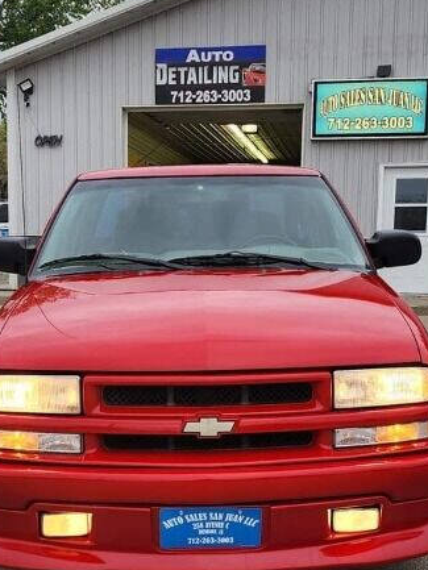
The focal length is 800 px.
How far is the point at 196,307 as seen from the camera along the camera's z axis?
2806 millimetres

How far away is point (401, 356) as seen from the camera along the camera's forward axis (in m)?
2.66

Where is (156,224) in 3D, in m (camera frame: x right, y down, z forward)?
(-0.27, -0.28, 3.82)

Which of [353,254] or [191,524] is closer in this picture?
[191,524]

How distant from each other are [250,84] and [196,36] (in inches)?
48.6

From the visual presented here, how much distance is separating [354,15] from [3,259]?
10.7 m

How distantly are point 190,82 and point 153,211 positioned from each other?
10.5m

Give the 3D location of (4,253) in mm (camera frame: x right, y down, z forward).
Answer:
(-1068, -155, 4102)

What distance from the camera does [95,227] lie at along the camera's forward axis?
390 cm

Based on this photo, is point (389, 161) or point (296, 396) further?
point (389, 161)

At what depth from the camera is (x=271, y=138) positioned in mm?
19265

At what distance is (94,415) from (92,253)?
1.31 metres

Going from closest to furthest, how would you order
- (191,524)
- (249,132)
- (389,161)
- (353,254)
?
(191,524) → (353,254) → (389,161) → (249,132)

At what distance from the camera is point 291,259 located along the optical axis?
3561 mm

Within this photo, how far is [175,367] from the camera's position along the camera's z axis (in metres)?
2.52

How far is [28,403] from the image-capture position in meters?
2.59

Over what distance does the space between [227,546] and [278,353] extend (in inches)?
25.2

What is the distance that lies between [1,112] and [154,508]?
108ft

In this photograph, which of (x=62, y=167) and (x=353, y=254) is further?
(x=62, y=167)

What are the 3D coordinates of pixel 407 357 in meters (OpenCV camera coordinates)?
(0.65, 0.25, 2.66)

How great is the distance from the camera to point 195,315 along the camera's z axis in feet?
8.95

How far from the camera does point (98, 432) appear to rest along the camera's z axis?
8.30 feet

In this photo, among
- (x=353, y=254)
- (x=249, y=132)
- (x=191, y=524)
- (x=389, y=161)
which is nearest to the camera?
(x=191, y=524)
